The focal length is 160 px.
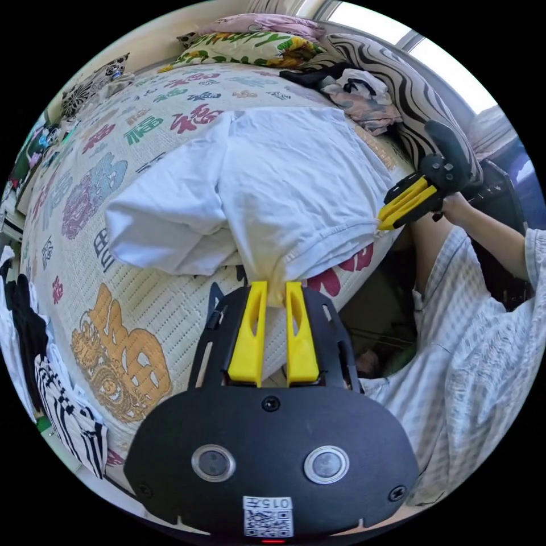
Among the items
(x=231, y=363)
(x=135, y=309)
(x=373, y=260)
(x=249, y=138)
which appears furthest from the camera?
(x=373, y=260)

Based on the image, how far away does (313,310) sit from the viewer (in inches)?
3.62

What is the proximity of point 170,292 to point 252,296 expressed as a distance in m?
0.118

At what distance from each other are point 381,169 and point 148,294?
48.0 cm

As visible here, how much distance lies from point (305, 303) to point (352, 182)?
24.9cm

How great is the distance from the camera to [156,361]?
0.142 metres

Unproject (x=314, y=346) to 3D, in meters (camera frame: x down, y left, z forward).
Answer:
(0.033, -0.018, 0.072)

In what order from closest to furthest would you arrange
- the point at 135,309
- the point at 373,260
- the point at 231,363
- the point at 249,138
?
the point at 231,363 → the point at 135,309 → the point at 249,138 → the point at 373,260

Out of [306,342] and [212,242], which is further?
[212,242]

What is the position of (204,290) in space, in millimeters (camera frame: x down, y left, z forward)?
(14, 80, 165)

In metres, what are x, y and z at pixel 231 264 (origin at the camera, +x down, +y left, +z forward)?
(-0.015, 0.049, 0.167)

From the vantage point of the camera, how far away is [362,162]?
0.249m

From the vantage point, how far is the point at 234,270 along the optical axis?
173 millimetres

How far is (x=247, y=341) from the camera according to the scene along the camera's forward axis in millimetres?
75

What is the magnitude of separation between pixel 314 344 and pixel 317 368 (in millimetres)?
13

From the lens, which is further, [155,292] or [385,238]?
[385,238]

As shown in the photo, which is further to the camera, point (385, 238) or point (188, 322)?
point (385, 238)

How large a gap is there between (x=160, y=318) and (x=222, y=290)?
84mm

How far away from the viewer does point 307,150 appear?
0.212 m

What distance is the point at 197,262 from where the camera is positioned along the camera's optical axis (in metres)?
0.157

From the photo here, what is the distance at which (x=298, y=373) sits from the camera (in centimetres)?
6.0

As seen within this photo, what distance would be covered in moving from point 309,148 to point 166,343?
352 millimetres

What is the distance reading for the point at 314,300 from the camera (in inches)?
3.92
